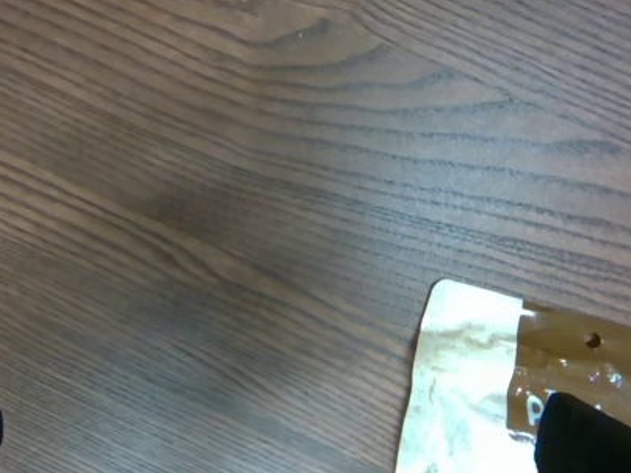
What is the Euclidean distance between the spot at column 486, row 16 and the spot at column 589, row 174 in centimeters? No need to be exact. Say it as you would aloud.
Nine centimetres
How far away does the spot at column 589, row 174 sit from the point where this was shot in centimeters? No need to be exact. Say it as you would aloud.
Twenty-five centimetres
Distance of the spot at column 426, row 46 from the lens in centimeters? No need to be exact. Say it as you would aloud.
Twenty-five centimetres
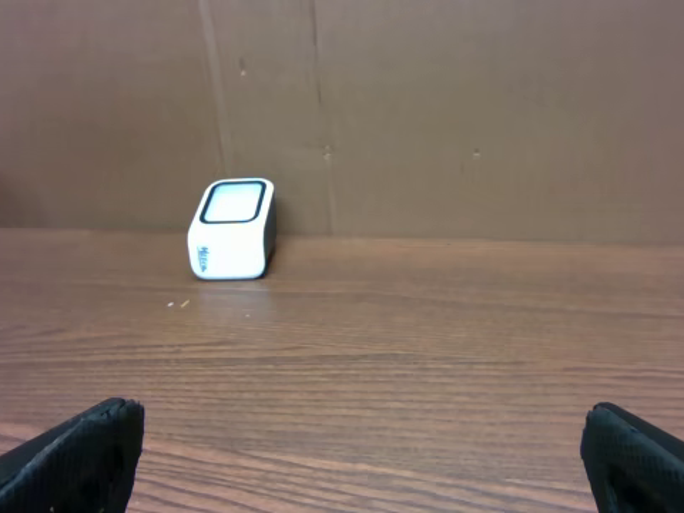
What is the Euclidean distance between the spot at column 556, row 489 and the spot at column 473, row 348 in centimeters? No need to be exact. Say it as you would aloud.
Fifteen centimetres
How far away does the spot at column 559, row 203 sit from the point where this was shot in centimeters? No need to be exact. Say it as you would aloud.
Fifty-seven centimetres
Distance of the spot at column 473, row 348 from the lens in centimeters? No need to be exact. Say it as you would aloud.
Forty-one centimetres
